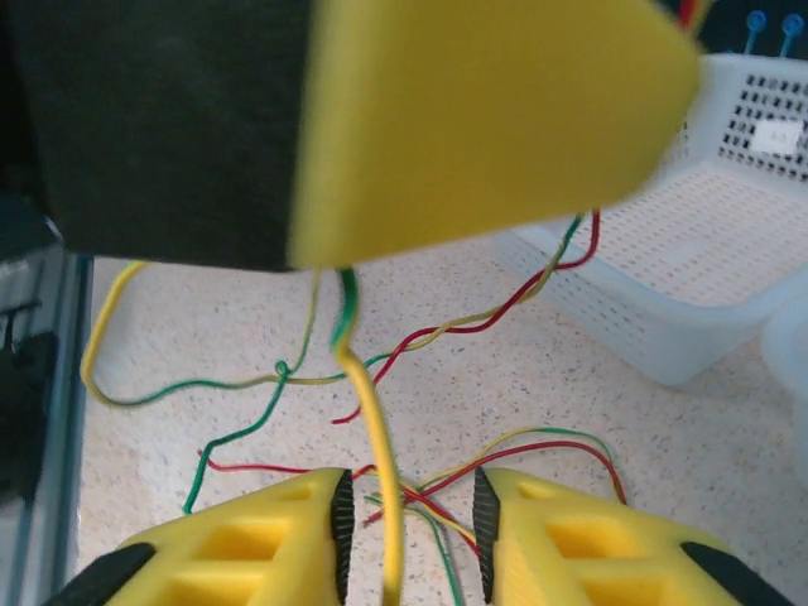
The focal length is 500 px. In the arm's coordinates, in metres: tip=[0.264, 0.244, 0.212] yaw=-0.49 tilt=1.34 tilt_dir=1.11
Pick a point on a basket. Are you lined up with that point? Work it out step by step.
Basket: pixel (702, 255)
Spot straight below the gripper: below the picture
Offset right in the picture ≈ 0.229 m
Offset up in the picture ≈ 0.304 m
Picture right, in the arm's axes = (cos(yaw), sin(yaw)) = (cos(-0.49), sin(-0.49)) = (0.882, -0.471)
Picture up, in the arm's axes = (-sin(yaw), cos(yaw)) = (0.471, 0.882)
Move = offset right × picture right + offset up × picture up = 0.229 × (0.882, -0.471) + 0.304 × (0.471, 0.882) = (0.345, 0.160) m
Goal = tip + move = (0.264, 0.244) + (0.345, 0.160) = (0.609, 0.404) m
Length of the move = √(0.345² + 0.160²) = 0.380 m
Lined up (within 0.02 m)? 0.380 ≥ 0.02, so no
